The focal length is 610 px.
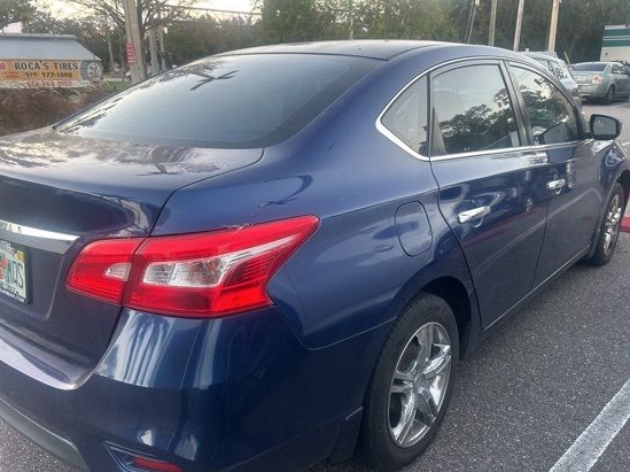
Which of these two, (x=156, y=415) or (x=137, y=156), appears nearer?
(x=156, y=415)

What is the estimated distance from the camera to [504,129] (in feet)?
9.95

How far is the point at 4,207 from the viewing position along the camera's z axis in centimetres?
200

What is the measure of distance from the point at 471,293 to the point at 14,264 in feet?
5.79

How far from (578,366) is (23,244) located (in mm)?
2757

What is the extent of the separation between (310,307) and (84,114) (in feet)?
5.74

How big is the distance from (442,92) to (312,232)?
3.88 ft

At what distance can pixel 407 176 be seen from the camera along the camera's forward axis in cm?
226

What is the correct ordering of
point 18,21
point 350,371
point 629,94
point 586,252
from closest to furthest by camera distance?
point 350,371
point 586,252
point 18,21
point 629,94

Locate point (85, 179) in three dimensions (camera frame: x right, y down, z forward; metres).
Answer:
(-0.69, -0.17, 1.87)

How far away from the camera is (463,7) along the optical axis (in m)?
44.4

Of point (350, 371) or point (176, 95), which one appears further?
point (176, 95)

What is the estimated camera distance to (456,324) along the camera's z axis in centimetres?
261

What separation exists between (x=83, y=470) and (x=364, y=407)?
936 mm

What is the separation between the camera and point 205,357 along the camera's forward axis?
165 centimetres

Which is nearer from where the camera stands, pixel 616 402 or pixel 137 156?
pixel 137 156

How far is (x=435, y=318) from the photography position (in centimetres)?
242

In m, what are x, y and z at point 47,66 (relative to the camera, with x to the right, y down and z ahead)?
(-7.21, -4.58, 16.90)

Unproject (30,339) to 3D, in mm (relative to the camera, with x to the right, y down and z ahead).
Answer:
(-933, 340, 2034)

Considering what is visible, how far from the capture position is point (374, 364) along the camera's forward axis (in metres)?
2.13

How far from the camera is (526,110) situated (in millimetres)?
3252

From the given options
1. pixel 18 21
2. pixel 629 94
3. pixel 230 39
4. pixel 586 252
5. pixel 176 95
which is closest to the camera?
pixel 176 95

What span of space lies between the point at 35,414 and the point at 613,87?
81.2 ft
